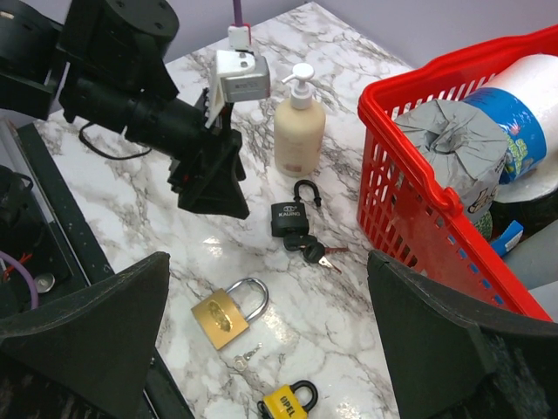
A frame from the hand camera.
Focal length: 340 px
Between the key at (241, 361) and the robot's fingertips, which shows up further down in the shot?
The key at (241, 361).
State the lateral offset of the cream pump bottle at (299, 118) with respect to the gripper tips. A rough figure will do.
3 centimetres to the right.
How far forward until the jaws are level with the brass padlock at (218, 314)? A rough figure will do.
11 centimetres.
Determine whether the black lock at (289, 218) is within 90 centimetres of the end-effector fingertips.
Yes.
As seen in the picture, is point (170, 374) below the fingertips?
Yes.
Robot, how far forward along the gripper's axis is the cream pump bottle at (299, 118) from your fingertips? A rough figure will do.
33 centimetres.
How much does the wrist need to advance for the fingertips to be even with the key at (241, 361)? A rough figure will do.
5 centimetres.
